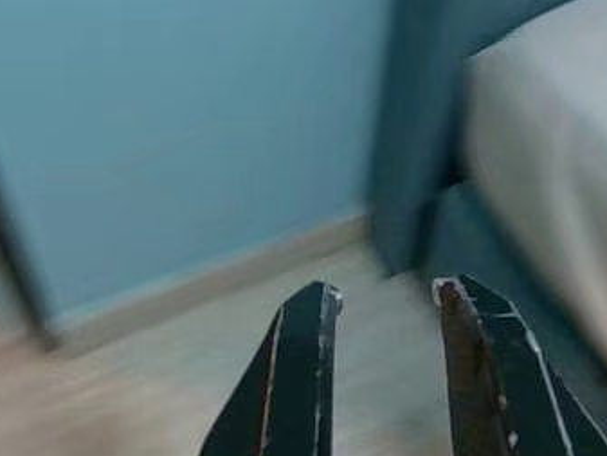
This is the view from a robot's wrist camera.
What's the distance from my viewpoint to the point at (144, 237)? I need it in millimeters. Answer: That's 817 mm.
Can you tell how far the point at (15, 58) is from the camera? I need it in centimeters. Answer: It's roughly 58.3 cm from the lens.
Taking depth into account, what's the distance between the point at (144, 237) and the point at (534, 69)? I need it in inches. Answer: Around 17.4 in.
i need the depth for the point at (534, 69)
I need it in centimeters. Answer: About 62.8 cm from the camera.
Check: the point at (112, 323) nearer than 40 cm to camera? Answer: nope
